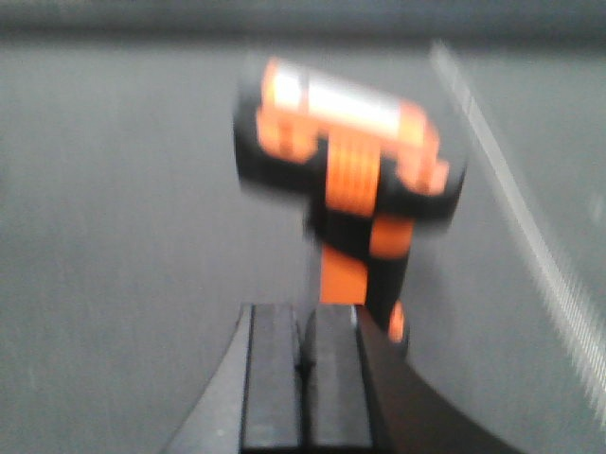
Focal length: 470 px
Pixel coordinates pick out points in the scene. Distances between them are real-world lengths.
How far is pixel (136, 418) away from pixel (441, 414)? It comes to 9.8 in.
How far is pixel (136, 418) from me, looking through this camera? It's about 10.9 in away.
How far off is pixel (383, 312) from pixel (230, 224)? My estimate is 7.6 in.
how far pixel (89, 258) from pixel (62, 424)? The distance is about 5.5 in.
